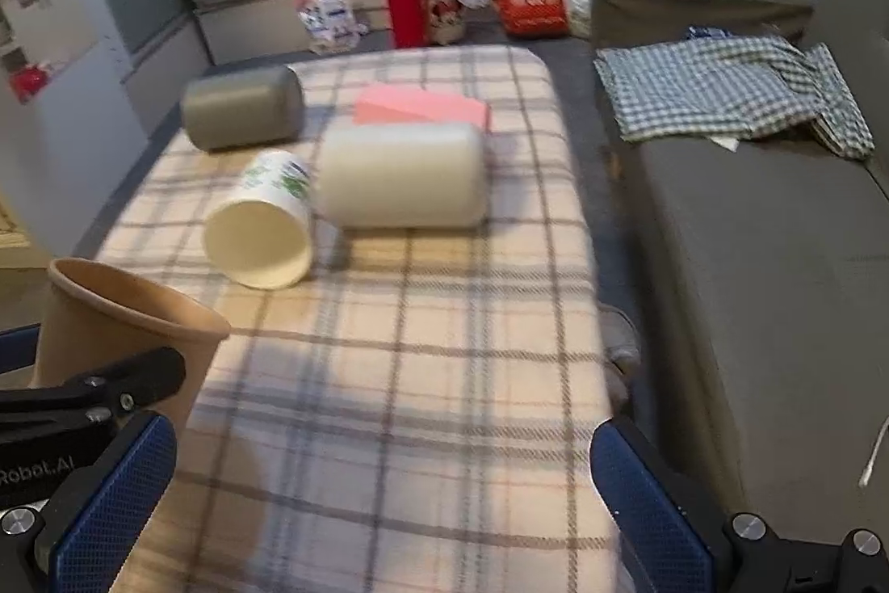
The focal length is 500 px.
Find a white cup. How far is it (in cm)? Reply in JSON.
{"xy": [257, 242], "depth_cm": 31.0}
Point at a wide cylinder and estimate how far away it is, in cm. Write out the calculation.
Position in the image: (383, 176)
Endpoints: (318, 176), (487, 175)
Size in pixels = sqrt((487 - 318)**2 + (176 - 175)**2) = 169 px
Real size ~ 10.4 cm
Depth = focal length * real size / size in pixels = 500 * 10.4 / 169 = 30.8 cm
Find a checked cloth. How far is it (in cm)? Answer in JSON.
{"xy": [383, 534], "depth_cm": 21.4}
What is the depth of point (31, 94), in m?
1.05
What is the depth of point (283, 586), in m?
0.20
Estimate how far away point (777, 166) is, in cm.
59.5
